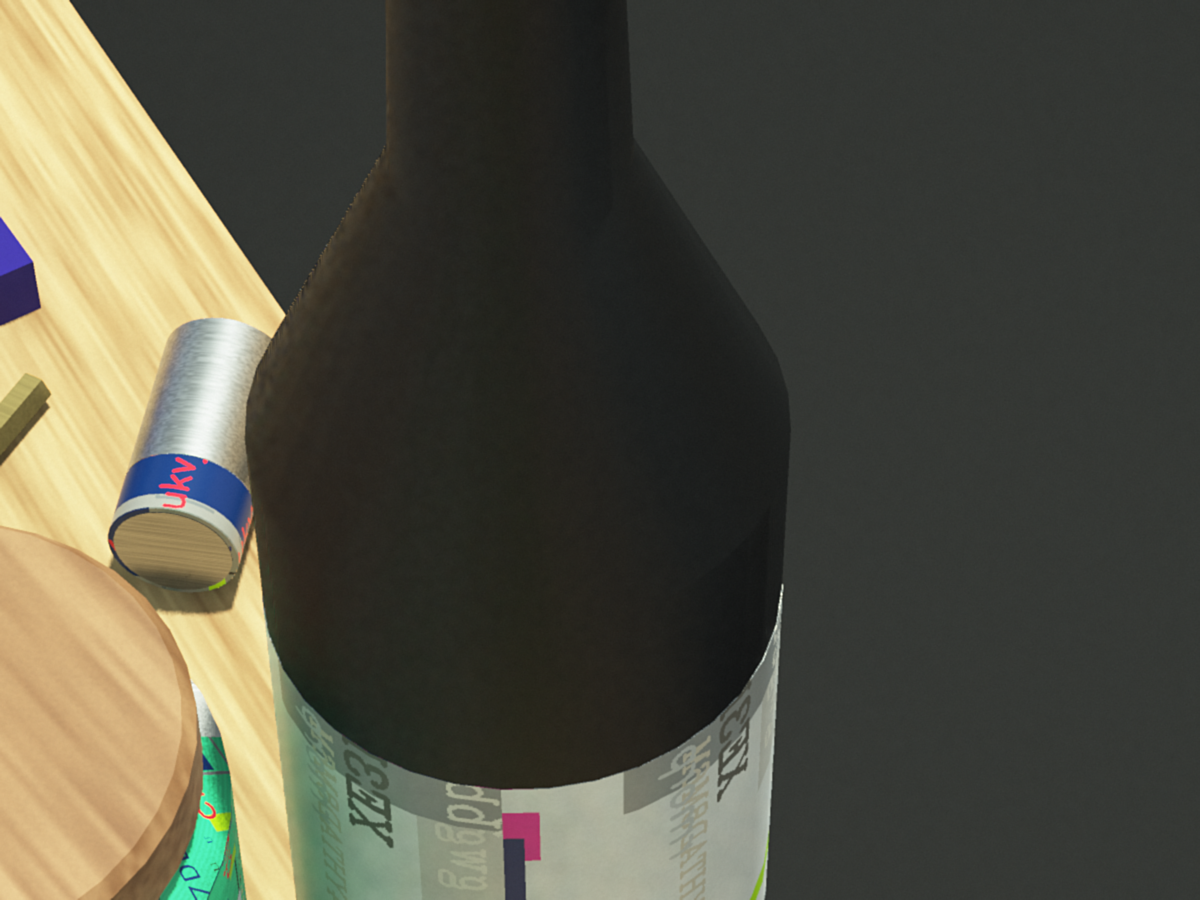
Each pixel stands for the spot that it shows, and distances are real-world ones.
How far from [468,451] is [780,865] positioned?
37.48 inches

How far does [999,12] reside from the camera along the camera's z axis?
5.670ft

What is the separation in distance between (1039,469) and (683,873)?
3.301 ft

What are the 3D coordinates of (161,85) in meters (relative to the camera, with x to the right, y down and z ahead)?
(-0.196, -0.163, 1.699)

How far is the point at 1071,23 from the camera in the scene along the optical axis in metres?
1.723

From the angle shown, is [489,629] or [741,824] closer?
[489,629]

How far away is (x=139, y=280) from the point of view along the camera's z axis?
79.9cm

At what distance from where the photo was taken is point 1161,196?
1.653 metres

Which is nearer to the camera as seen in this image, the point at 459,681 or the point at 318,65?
the point at 459,681

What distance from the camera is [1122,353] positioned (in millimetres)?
1594

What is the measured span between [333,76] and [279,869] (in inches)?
40.55

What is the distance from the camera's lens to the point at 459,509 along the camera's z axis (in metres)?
0.497

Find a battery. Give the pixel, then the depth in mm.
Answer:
(191, 462), 733 mm

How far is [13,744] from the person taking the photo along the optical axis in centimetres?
53.7

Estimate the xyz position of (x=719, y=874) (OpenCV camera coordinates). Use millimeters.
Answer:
(18, 64, 573)

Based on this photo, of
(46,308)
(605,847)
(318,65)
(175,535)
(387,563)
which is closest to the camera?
(387,563)

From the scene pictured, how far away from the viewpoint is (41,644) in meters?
0.548

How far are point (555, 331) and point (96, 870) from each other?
0.104 meters
